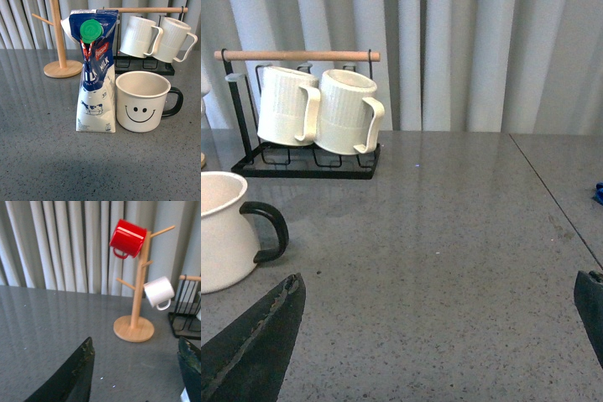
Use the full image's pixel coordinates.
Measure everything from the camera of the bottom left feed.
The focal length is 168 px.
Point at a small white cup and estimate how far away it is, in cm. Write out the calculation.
Location: (159, 292)
Endpoints: (148, 299), (173, 289)
Apparent span = sqrt((173 - 148)^2 + (299 - 289)^2) = 27 px
Real span: about 7.0 cm
Distance from the camera = focal length * real span / apparent span = 168 * 7.0 / 27 = 43.6 cm
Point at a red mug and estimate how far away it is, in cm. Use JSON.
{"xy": [127, 237], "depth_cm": 35.1}
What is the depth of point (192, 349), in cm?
8.2
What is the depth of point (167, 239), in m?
0.585
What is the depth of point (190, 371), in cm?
8.1
